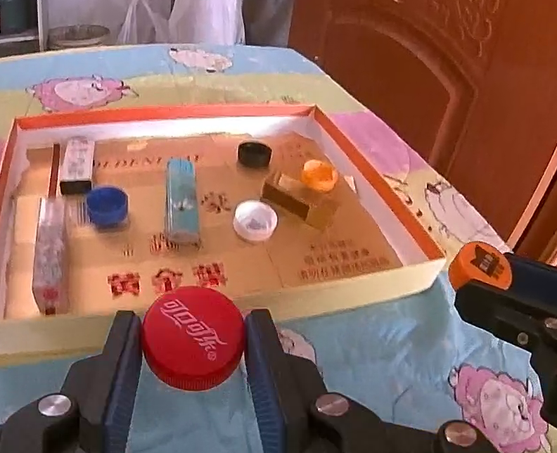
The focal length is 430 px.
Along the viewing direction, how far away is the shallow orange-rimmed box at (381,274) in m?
Roughly 0.266 m
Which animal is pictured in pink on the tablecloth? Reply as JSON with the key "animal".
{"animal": "sheep"}
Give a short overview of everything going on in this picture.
A dark gripper is holding a bottle cap in front of a shallow open box that contains more caps and several small block-like items. The box sits on a colourful patterned tablecloth. A carved brown wooden panel stands behind it, and part of another dark gripper or arm shows at the right edge.
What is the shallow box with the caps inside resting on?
It is resting on a table covered with a patterned cloth.
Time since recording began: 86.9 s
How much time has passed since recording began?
86.9 s have passed since recording began.
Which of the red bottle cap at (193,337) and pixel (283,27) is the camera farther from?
Pixel (283,27)
